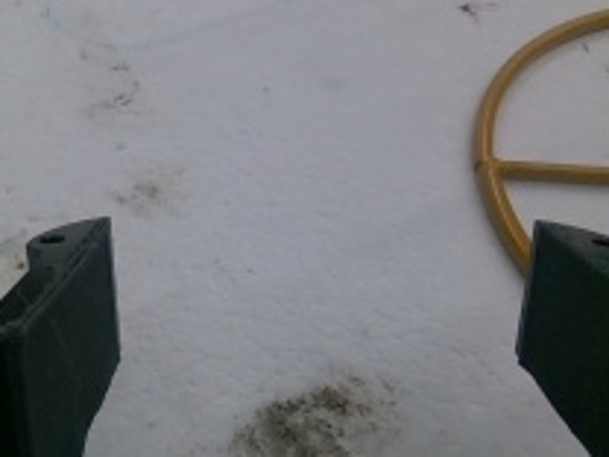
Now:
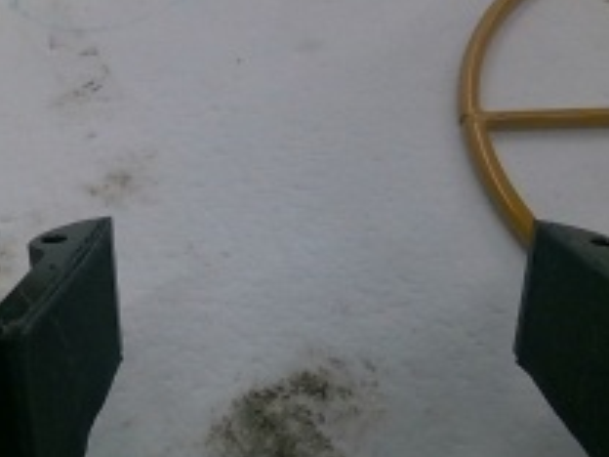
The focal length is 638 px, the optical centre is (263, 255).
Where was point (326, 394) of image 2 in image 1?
[346, 409]
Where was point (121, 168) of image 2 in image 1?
[150, 180]
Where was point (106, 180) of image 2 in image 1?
[135, 190]
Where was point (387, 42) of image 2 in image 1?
[408, 87]
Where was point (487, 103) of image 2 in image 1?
[500, 153]
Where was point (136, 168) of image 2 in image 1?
[164, 181]
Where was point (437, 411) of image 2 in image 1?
[451, 433]
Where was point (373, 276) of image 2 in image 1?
[392, 303]
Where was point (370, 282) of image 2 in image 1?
[389, 308]
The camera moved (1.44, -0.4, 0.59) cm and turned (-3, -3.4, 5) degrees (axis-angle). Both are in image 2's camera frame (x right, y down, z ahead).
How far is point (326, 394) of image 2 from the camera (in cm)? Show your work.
Match in image 1: (346, 409)
Lens distortion: small
Corrected for the turn = (346, 409) rotated by (3, 3.4, -5) degrees = (395, 366)
Disparity in x = 395 − 326 = 69 px
Pixels from centre = 395 − 263 = 132 px
Depth = (focal length × move right − pixels from centre × move ahead) / disparity = (638 × 1.44 − 132 × 0.59) / 69 = (918.72 − 77.88) / 69 = 840.84 / 69 = 12.2 cm
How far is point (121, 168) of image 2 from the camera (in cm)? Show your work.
Match in image 1: (150, 180)
Lens distortion: small
Corrected for the turn = (150, 180) rotated by (3, 3.4, -5) degrees = (180, 155)
Disparity in x = 180 − 121 = 59 px
Pixels from centre = 180 − 263 = -83 px
Depth = (focal length × move right − pixels from centre × move ahead) / disparity = (638 × 1.44 − (-83) × 0.59) / 59 = (918.72 − (-48.97)) / 59 = 967.69 / 59 = 16.4 cm
